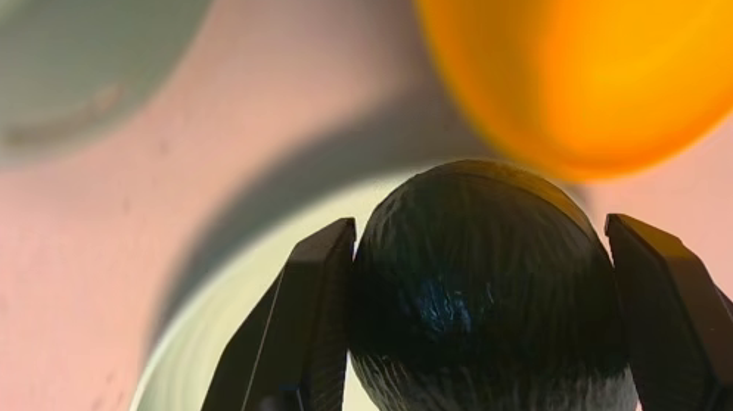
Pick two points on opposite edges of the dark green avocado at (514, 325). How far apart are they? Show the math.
Actual size ≈ 5.2 cm
Opposite edges: (351, 321), (623, 328)
Size in the image = √((623 - 351)² + (328 - 321)²) = 272 px
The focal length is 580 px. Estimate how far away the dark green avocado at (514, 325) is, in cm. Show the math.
Depth = focal length × actual size / size in the image = 580 × 5.2 / 272 = 11.1 cm
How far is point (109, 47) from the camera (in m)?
0.151
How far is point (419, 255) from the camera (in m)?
0.106
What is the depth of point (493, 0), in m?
0.187
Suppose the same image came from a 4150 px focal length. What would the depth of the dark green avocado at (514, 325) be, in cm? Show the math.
Depth = focal length × actual size / size in the image = 4150 × 5.2 / 272 = 79.3 cm
